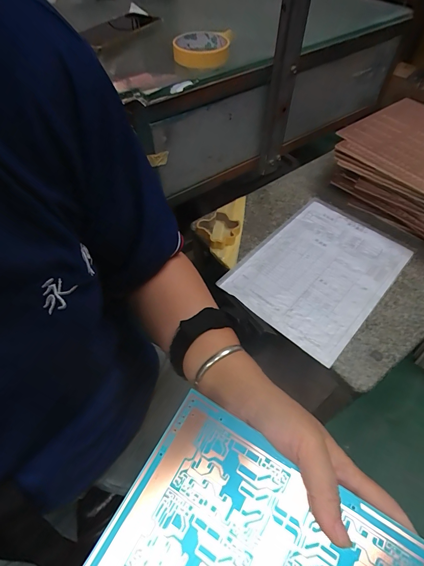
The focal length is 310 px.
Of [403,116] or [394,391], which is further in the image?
[394,391]

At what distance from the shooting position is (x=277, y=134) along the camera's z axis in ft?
1.969

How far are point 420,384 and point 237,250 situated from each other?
76.1 centimetres

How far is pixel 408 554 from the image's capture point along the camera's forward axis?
0.190 meters

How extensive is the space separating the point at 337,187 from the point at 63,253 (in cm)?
61.0

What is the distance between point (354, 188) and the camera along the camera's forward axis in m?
0.625

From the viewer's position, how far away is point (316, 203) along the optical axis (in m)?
0.654

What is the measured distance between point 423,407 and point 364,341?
61.8cm

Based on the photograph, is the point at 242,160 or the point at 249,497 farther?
the point at 242,160

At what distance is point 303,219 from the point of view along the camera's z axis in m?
0.626

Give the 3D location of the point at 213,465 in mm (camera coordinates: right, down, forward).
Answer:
(1, 131, 225)

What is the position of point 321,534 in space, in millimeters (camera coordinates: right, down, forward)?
(70, 161, 201)

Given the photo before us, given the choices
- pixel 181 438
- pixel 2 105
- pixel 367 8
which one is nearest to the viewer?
pixel 2 105

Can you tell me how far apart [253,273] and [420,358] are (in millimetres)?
746

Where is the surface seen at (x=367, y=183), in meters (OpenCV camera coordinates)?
(0.298, -0.192, 0.603)

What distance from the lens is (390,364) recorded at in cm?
45.1

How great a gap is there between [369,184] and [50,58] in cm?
59.0

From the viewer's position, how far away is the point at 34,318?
0.202 metres

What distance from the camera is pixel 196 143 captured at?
513mm

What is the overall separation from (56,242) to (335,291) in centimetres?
45.2

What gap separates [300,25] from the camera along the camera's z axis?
0.468 metres

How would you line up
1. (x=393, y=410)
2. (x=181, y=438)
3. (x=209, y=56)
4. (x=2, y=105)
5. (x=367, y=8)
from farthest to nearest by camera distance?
(x=393, y=410), (x=367, y=8), (x=209, y=56), (x=181, y=438), (x=2, y=105)

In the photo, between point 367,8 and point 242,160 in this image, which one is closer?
point 242,160
